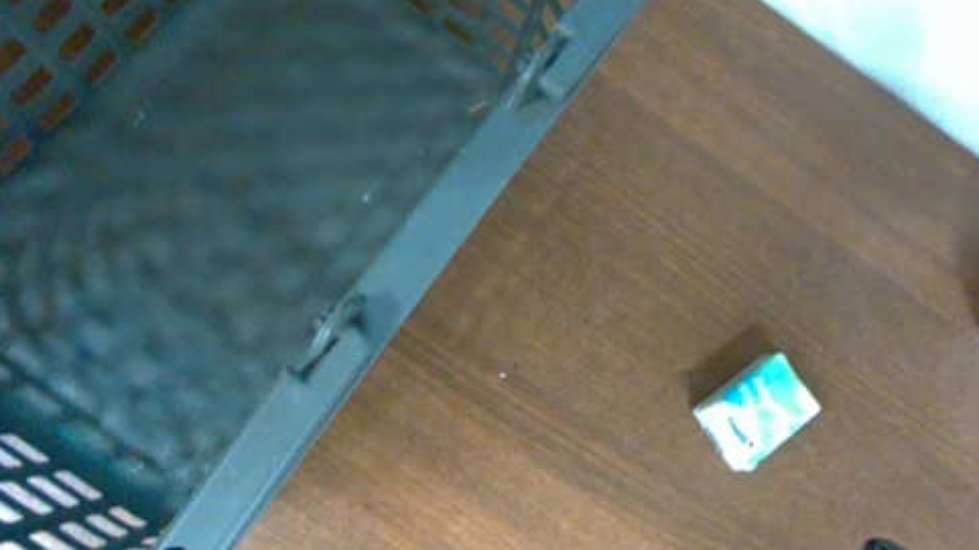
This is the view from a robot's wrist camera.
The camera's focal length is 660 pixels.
In this photo, with respect to the basket at (198, 163), does the green packet appear left or right?
Options: left | right
right
Down or up in the picture: which way must the green packet go to end up at the basket at (198, 163)?
Options: up | down
up
Is the green packet small enough across to fit between gripper fingers set to 70 mm?
Options: Yes | No
Yes
